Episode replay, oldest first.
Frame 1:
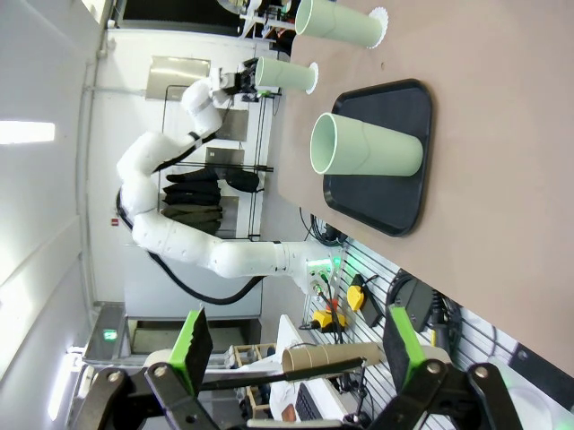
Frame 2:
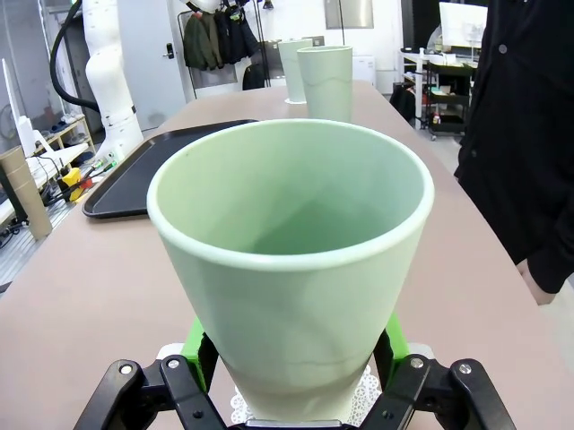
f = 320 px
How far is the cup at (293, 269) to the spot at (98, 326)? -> 28 cm.
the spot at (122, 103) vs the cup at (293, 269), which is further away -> The spot at (122, 103).
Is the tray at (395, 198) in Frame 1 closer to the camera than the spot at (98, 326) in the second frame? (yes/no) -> No.
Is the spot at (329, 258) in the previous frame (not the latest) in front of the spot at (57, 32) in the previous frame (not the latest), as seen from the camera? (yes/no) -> Yes.
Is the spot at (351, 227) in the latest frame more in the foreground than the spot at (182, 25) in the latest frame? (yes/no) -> Yes.
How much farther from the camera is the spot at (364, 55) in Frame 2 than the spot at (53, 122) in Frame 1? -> 98 cm.
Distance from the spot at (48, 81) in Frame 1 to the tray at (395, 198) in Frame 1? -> 360 cm.
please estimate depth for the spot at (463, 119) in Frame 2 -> 270 cm.
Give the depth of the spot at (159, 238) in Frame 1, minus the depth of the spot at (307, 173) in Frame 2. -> 77 cm.
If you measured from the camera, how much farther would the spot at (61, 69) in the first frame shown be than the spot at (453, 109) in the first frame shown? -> 231 cm.
